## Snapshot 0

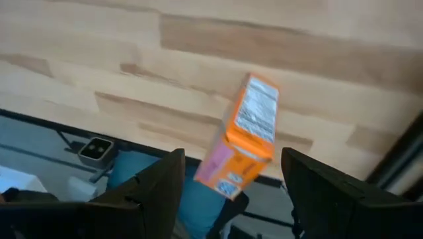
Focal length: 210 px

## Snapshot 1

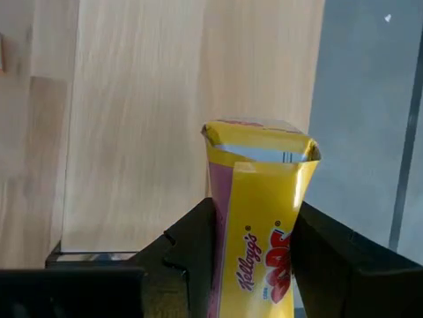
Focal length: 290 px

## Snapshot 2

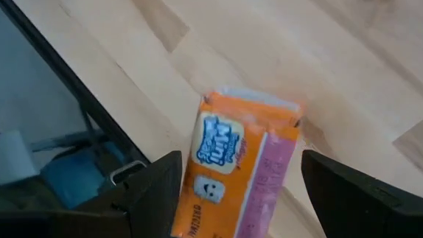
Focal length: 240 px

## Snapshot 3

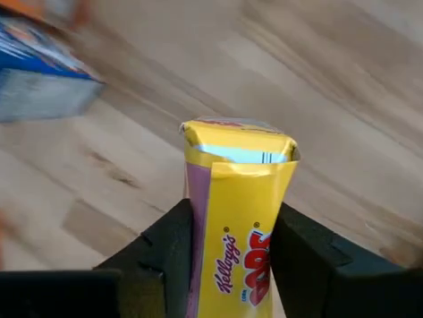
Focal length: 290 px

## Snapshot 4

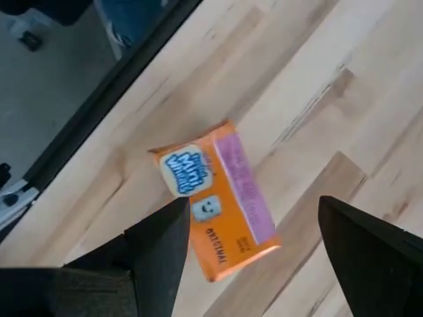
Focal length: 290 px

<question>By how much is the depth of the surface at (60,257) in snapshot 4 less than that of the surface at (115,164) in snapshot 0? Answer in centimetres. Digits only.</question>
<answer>12.9</answer>
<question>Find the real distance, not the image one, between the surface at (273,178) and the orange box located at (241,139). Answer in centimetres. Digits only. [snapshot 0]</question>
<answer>22.3</answer>
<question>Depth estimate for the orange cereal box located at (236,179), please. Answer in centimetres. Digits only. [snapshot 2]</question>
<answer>9.6</answer>
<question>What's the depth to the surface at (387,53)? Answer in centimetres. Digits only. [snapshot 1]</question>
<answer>148.2</answer>
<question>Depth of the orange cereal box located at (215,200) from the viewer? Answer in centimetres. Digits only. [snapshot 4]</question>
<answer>13.8</answer>
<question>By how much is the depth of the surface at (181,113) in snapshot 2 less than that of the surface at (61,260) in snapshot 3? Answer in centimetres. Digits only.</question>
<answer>4.5</answer>
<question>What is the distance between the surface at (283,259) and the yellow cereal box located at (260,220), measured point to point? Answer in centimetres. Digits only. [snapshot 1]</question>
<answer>1.4</answer>
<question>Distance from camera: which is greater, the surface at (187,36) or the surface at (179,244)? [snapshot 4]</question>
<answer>surface at (187,36)</answer>
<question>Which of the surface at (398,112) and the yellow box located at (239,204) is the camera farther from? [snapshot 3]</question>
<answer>surface at (398,112)</answer>
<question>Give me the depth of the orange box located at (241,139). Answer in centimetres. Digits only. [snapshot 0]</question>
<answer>16.7</answer>
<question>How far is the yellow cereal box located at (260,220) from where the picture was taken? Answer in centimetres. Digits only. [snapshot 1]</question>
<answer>8.1</answer>
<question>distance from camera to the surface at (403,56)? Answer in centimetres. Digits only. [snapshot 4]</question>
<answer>26.0</answer>
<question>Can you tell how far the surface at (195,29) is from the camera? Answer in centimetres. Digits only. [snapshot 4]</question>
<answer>26.2</answer>
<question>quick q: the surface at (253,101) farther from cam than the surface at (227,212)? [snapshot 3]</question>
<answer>yes</answer>
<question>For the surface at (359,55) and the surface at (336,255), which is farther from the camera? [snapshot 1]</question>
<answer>surface at (359,55)</answer>
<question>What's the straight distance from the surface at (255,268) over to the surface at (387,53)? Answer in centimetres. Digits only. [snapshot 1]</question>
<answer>178.7</answer>
